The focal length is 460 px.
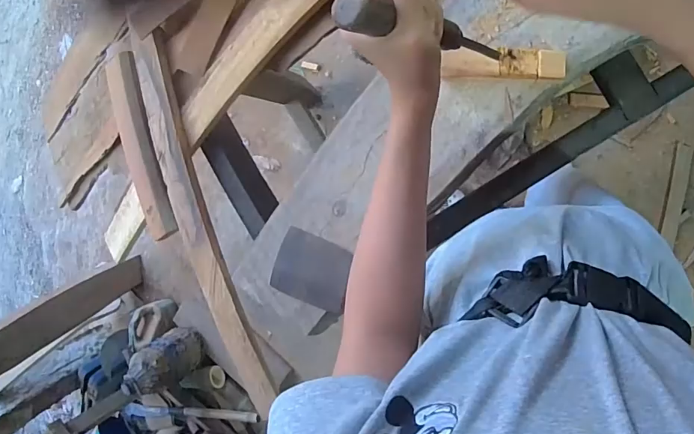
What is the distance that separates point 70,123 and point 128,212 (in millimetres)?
258

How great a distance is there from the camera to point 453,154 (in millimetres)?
506

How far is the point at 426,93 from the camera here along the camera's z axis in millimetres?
329

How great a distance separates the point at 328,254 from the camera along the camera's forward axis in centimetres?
56.2

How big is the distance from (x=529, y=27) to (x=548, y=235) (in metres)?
0.259

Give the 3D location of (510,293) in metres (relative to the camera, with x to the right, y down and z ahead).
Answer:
(0.121, 0.057, 0.324)

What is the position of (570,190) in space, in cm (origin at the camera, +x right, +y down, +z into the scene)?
(32.7, -4.3, 62.4)

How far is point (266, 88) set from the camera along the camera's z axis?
1150mm

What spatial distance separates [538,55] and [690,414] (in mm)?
391

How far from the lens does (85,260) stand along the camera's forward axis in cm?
168.2

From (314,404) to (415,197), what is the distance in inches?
6.73

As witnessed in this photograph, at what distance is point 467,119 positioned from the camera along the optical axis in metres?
0.497

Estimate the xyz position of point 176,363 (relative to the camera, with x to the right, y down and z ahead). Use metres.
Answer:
(-0.528, 0.416, 1.268)

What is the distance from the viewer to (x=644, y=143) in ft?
3.465

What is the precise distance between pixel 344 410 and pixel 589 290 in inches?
7.76

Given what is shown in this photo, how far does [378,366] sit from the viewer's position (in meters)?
0.329

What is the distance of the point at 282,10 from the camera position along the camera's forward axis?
1.968 feet
